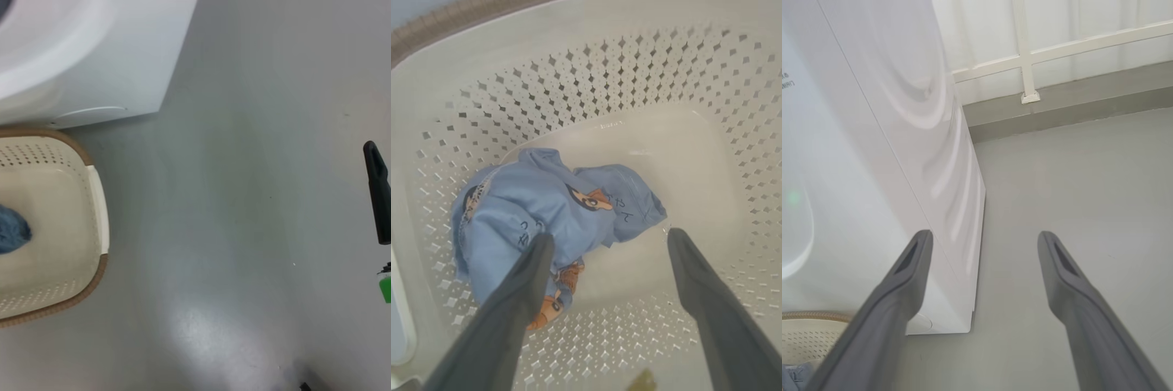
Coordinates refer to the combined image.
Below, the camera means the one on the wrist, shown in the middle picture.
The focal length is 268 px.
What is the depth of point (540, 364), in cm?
18.6
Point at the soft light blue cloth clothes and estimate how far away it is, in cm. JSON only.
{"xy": [532, 206], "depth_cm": 17.6}
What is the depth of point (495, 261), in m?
0.17
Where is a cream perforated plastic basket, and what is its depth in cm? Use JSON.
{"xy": [760, 163], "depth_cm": 24.3}
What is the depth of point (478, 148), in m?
0.23
